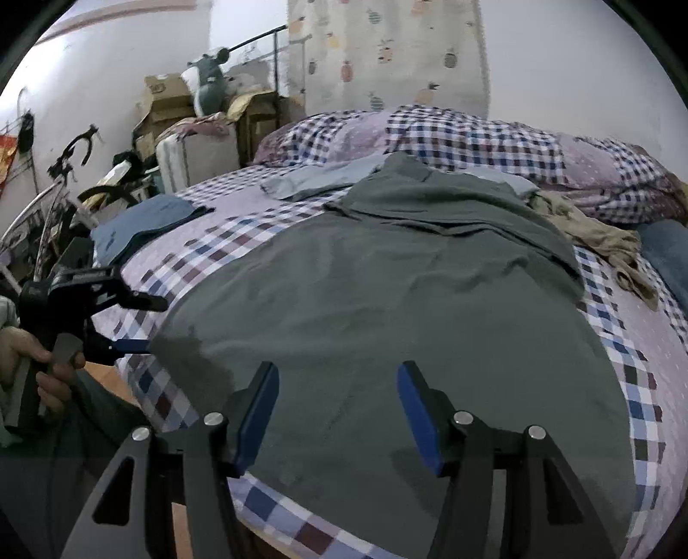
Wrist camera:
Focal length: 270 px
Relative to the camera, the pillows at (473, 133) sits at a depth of 65.9 cm.
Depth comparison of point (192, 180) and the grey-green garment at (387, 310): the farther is point (192, 180).
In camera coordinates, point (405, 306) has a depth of 23.2 cm.
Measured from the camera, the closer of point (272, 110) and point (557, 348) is point (557, 348).
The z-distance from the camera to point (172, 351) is 23.7 cm.
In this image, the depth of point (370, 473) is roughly 14.1 cm.
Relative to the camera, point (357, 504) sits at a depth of 13.1 cm.
